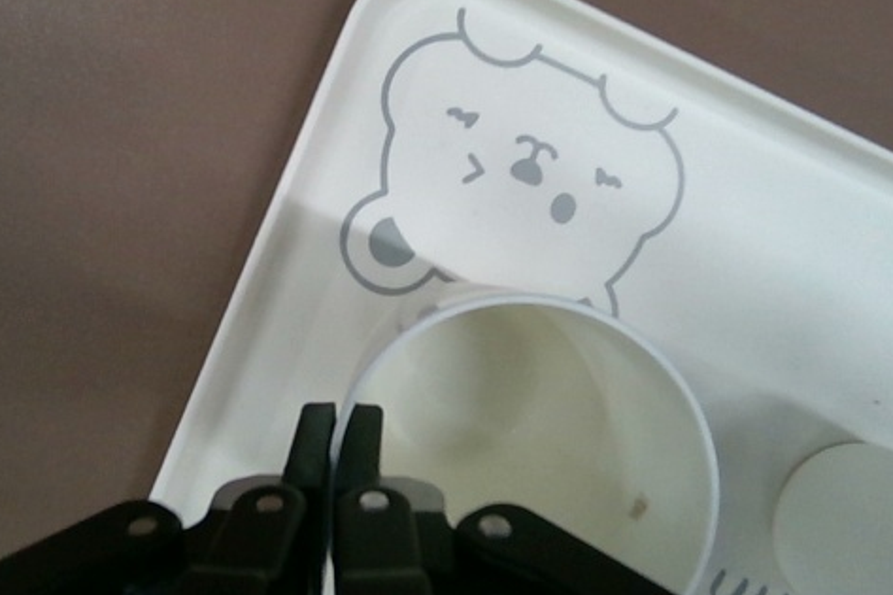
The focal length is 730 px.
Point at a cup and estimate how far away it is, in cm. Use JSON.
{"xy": [520, 397], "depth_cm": 21.9}
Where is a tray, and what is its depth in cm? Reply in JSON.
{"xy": [499, 133], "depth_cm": 22.6}
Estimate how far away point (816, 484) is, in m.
0.241
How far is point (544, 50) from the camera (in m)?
0.228
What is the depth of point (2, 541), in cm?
21.2
